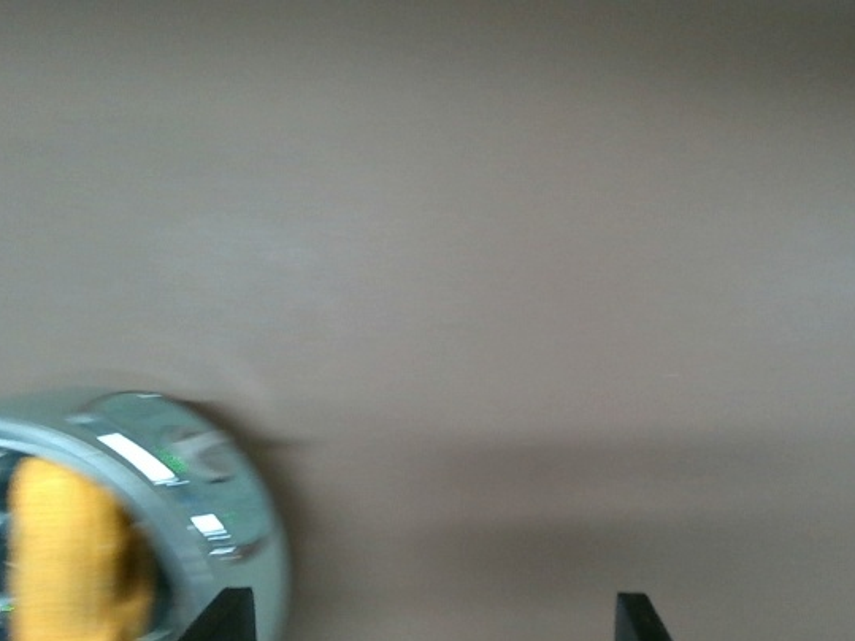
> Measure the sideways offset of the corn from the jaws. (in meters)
Left by 0.222m.
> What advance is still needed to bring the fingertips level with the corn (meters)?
About 0.173m.
